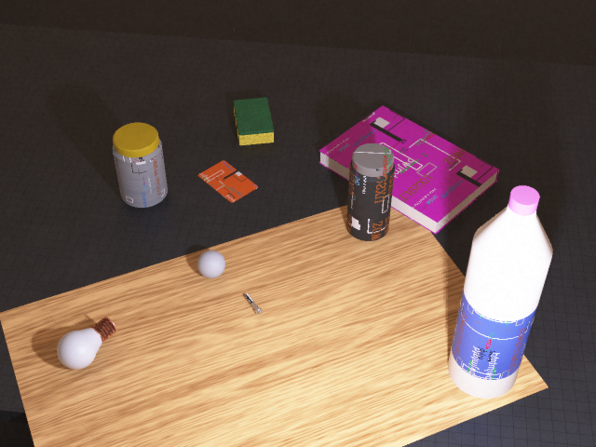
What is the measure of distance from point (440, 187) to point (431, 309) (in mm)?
222

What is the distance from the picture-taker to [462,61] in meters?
1.663

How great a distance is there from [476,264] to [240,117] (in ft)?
2.000

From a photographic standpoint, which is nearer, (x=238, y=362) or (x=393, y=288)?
(x=238, y=362)

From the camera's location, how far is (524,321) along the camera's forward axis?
1.052 m

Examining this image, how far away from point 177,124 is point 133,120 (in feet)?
0.247

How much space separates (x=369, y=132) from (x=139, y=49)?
49.0 centimetres

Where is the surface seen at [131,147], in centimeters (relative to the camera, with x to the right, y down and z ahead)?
(-23.9, -10.9, 131.3)

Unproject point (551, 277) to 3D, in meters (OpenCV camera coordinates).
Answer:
(0.360, 0.077, 1.295)

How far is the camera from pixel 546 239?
3.270ft

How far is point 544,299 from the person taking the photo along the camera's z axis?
126.7cm

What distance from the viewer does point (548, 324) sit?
1.236m

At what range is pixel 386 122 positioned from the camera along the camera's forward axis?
1.499 m

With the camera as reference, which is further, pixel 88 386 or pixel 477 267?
pixel 88 386

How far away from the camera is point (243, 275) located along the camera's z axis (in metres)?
1.296

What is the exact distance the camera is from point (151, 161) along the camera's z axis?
4.364 feet

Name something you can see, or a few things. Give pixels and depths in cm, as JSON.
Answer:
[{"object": "book", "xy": [420, 168], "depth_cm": 142.0}, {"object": "jar", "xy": [370, 192], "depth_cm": 126.6}]

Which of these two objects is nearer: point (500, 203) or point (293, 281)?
point (293, 281)
